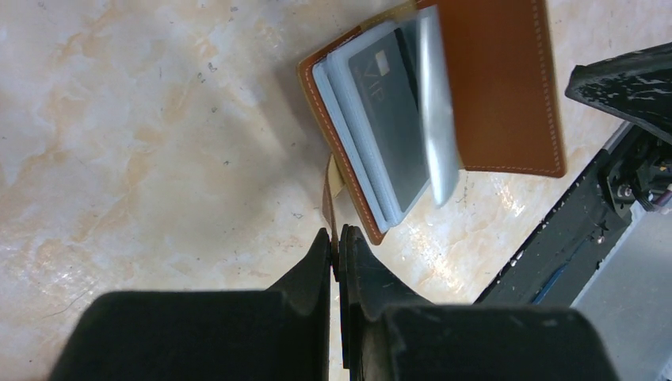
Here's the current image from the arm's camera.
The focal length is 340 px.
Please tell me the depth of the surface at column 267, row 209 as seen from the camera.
186 mm
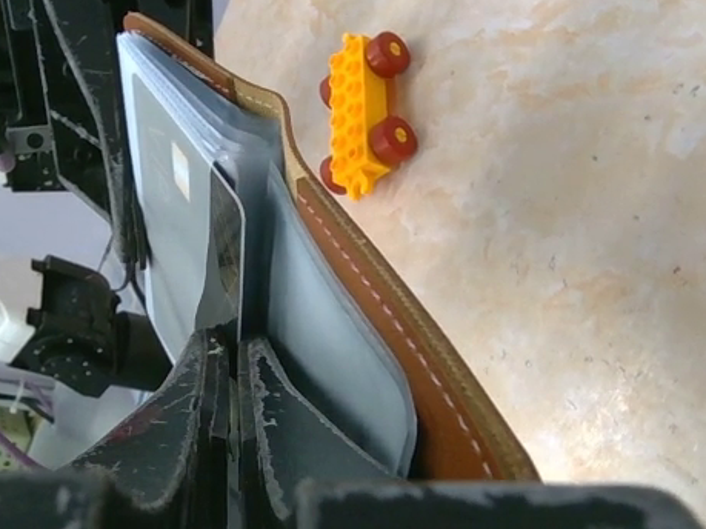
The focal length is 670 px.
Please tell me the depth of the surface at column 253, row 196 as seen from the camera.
118 mm
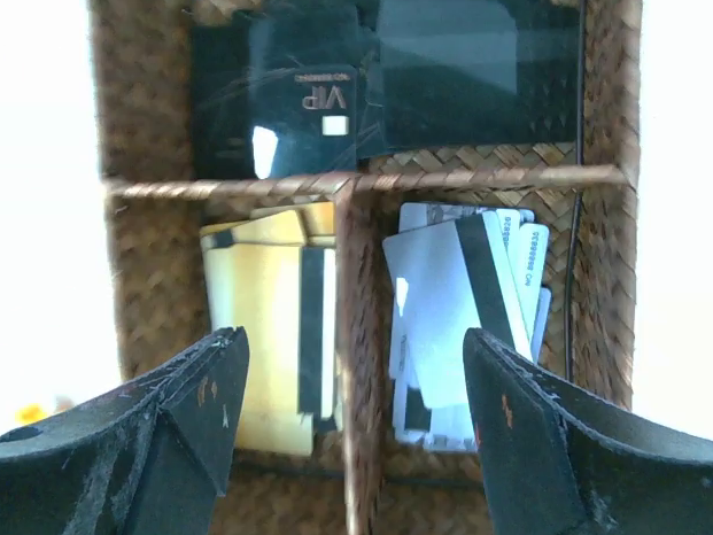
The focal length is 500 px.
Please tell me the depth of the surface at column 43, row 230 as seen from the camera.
290 mm
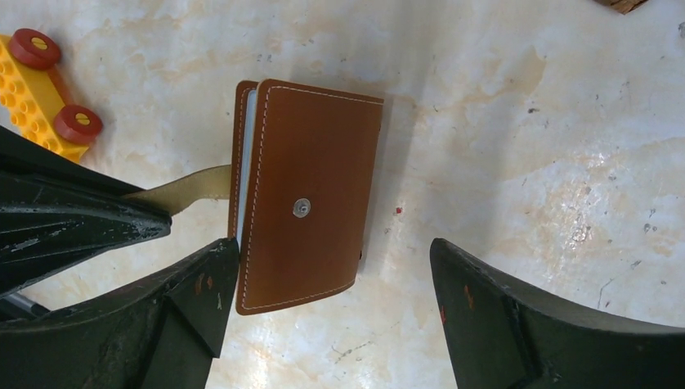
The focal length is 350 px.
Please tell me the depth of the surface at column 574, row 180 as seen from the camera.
166 mm
